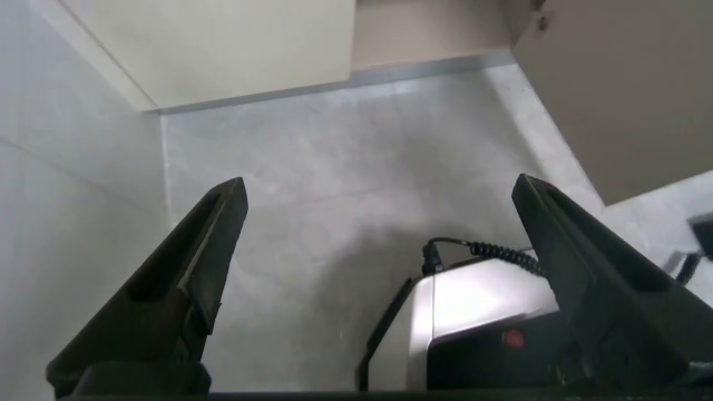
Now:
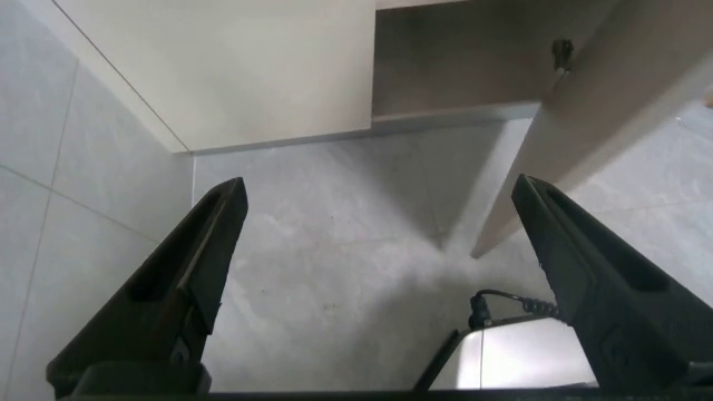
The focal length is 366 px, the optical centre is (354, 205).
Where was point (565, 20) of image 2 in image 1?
out of view
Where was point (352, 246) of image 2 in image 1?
[335, 200]
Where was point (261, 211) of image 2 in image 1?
[240, 169]
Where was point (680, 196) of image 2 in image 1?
hidden
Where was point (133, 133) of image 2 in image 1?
[98, 88]
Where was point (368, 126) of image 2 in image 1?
[345, 78]
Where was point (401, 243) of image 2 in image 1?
[383, 194]
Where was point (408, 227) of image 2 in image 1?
[389, 179]
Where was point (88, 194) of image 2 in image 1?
[61, 155]
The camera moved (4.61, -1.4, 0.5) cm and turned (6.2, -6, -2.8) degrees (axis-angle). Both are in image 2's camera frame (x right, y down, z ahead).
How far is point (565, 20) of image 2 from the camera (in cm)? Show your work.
Same point in image 1: out of view, so can't triangulate
Depth ~ 68.9 cm
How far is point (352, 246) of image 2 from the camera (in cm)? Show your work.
Same point in image 1: (335, 200)
Lens distortion: small
With the camera's turn undone = (335, 200) rotated by (-6.2, 6, 2.8) degrees = (373, 240)
Shift in x = 373 - 352 = 21 px
Pixels from centre = 373 - 354 = 19 px
Depth = (focal length * move right - pixels from centre * move ahead) / shift = (366 * 4.61 - 19 * 0.5) / 21 = (1687.26 - 9.5) / 21 = 1677.76 / 21 = 79.9 cm
